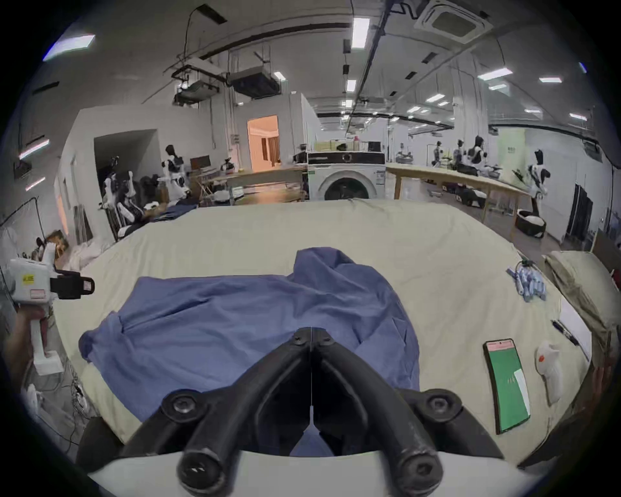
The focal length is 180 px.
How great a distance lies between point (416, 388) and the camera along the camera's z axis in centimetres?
16.2

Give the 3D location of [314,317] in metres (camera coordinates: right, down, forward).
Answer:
(0.007, 0.106, 0.272)

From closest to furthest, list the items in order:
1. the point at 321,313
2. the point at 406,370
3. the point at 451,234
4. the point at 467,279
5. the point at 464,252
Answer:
the point at 406,370 → the point at 321,313 → the point at 467,279 → the point at 464,252 → the point at 451,234

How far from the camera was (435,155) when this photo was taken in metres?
4.804

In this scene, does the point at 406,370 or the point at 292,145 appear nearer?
the point at 406,370

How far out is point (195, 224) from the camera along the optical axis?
2.607 ft

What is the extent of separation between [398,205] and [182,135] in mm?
6025

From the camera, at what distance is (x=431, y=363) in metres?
0.190

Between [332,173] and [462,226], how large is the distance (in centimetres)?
95.8

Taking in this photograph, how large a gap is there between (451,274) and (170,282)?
26.79 inches

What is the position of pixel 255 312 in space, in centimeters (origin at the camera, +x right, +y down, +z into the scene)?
(-9.3, 10.8, 29.1)

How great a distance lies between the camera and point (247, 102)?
489.9 centimetres

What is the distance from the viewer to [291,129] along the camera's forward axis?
5.313m

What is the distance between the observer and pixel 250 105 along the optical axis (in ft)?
16.266

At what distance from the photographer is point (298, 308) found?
0.292m

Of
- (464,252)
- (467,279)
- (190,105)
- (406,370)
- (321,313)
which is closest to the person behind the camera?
(406,370)

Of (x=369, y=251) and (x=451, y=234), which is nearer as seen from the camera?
(x=369, y=251)

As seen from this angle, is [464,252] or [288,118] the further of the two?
[288,118]

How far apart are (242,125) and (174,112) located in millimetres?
2535

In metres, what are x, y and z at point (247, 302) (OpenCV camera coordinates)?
(-0.113, 0.096, 0.309)

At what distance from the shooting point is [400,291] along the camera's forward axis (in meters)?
0.331

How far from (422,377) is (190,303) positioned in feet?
1.363

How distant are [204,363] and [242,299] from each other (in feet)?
0.449
